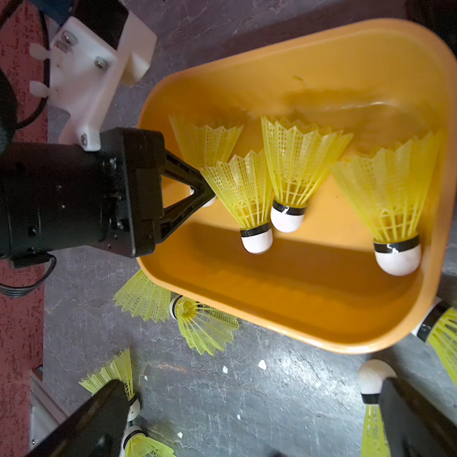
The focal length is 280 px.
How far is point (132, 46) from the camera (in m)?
0.171
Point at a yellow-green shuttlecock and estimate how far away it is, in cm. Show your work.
Location: (207, 325)
Edge pixels: (173, 317), (232, 341)
Span in the image = √((232 − 173)² + (341 − 317)²) = 64 px
Actual span ≈ 6.2 cm
Depth = focal length × actual span / span in the image = 280 × 6.2 / 64 = 27.1 cm
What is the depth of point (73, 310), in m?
0.475
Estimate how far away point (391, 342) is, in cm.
13.7
